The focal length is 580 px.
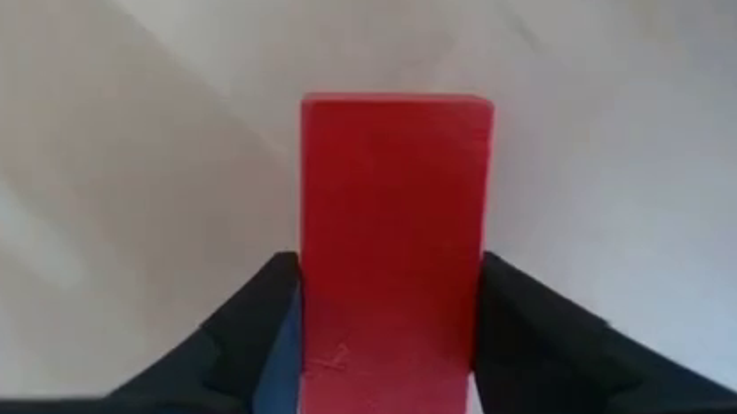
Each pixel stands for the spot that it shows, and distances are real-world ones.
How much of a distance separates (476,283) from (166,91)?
7.3 centimetres

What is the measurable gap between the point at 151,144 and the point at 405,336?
0.220ft

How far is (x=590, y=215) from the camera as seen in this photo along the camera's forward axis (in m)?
0.132

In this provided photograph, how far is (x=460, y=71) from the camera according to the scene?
4.75 inches

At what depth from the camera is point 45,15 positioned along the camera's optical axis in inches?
4.34

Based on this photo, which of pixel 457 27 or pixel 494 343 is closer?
pixel 494 343

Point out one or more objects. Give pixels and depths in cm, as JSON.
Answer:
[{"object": "red block", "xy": [395, 176], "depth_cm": 9.1}]

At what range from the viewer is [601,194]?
0.429ft

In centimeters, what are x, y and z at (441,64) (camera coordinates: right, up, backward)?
(1.5, 3.0, -12.0)

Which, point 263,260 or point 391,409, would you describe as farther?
point 263,260

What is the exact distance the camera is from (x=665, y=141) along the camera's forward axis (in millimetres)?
128

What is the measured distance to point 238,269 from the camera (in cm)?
12.9

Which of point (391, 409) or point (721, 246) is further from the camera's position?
point (721, 246)

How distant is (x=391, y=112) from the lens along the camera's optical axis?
3.51 inches

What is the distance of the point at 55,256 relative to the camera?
12.5 cm

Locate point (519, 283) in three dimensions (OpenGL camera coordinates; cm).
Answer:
(2.4, -1.2, -9.4)

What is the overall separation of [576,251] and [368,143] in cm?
6.7

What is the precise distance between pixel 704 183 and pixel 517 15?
5.7 cm
